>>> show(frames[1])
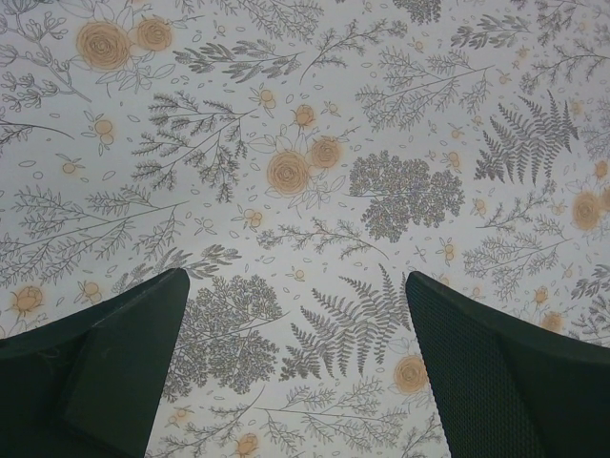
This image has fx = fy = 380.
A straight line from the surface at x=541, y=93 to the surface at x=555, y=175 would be 94 millimeters long.
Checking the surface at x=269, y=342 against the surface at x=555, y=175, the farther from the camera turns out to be the surface at x=555, y=175.
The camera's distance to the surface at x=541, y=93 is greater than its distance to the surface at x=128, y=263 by 112 millimeters.
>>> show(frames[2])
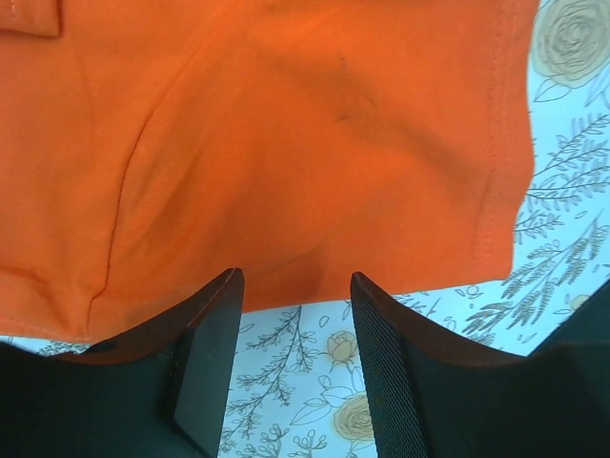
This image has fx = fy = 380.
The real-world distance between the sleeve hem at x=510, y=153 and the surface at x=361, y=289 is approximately 101 millimeters.
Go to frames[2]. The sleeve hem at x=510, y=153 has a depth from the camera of 163 millimeters.
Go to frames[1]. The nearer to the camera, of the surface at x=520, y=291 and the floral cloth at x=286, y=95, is the floral cloth at x=286, y=95.
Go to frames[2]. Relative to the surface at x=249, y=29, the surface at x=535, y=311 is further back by 70 millimeters.
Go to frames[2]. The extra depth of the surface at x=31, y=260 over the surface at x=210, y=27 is 24 millimeters.
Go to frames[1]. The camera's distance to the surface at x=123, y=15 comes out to 302 millimeters.
